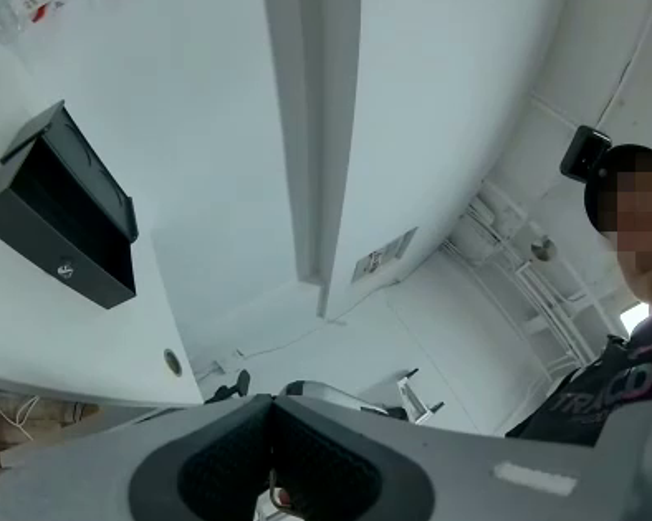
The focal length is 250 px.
From the lens, pixel [404, 277] is about 2.55 m away.
Relative to the camera, pixel [273, 285] sits at a depth of 1.47 m.
Along the optical axis, pixel [424, 356] lies beyond pixel [369, 209] by 1.04 m.
The photo places pixel [490, 283] at a depth of 2.45 m.
Looking through the camera, pixel [426, 300] is about 2.45 m away.
Pixel [177, 267] sits 0.89 m from the camera.
